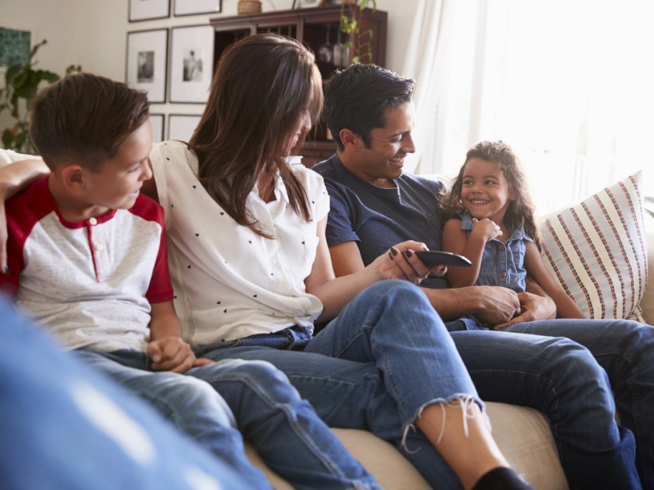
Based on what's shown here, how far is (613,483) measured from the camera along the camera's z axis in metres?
1.38

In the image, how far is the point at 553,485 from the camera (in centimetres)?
143

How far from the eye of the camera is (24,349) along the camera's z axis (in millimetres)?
305

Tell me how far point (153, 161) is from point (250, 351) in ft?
1.41

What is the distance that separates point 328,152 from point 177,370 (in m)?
3.11

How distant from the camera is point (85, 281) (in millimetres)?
1236

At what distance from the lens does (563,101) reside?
387 centimetres

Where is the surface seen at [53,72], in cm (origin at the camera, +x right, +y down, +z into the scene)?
(-240, -152, 665)

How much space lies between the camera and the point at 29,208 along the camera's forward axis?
1.22 m

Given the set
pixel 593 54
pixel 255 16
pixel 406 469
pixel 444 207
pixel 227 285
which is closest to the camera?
pixel 406 469

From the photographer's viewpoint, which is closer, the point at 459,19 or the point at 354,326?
the point at 354,326

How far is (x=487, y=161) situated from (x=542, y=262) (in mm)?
374

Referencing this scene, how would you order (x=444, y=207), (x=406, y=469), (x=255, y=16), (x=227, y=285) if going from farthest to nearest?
(x=255, y=16) > (x=444, y=207) > (x=227, y=285) > (x=406, y=469)

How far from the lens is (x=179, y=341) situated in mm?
1259

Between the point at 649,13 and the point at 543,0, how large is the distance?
566 mm

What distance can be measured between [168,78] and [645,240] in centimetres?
449

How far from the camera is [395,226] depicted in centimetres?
192

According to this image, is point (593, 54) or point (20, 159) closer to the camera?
point (20, 159)

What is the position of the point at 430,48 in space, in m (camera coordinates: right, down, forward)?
(0.58, -1.10, 4.23)

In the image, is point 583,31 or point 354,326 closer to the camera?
point 354,326

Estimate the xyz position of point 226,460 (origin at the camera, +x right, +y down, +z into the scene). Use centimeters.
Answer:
(-13, 28, 98)

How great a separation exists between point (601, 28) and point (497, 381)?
275cm

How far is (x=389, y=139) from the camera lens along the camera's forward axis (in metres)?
1.97
